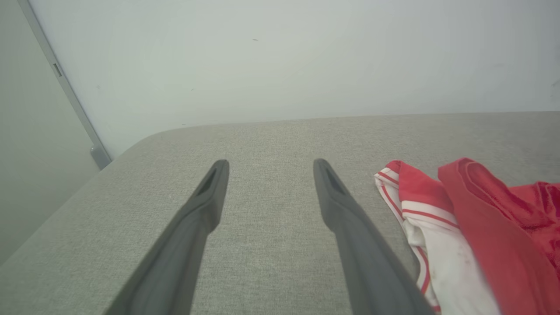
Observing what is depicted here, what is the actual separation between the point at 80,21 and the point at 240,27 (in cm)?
45.5

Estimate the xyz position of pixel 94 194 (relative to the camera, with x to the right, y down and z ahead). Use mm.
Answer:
(-297, 72, 327)

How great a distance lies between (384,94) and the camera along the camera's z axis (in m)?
0.618

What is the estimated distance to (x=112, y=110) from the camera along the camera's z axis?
2.299ft

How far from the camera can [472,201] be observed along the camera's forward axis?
16.9 centimetres

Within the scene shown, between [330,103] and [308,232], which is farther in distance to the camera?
[330,103]

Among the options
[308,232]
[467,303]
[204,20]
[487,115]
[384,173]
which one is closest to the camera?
[467,303]

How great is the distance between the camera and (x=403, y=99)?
0.622 meters

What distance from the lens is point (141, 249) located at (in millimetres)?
229

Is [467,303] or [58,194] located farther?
[58,194]

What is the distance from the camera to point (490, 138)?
0.345m

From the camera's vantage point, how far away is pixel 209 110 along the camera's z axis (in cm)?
67.9

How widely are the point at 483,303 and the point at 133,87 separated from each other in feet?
2.796

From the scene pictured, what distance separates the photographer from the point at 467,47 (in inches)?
21.30

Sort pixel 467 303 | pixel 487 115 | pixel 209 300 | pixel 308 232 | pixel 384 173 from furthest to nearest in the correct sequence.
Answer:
pixel 487 115, pixel 384 173, pixel 308 232, pixel 209 300, pixel 467 303

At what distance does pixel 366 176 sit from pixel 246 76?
464mm

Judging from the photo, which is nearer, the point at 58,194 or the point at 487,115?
the point at 487,115

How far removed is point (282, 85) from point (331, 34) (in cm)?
18.2

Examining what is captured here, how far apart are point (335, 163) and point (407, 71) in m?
0.445

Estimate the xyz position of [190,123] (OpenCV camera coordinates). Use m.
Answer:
(-0.303, -0.091, 0.709)

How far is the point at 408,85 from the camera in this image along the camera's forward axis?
0.600 meters

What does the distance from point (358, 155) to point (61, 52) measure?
889 mm

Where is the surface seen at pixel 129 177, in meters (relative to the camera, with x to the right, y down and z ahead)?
(-0.254, 0.047, 0.350)
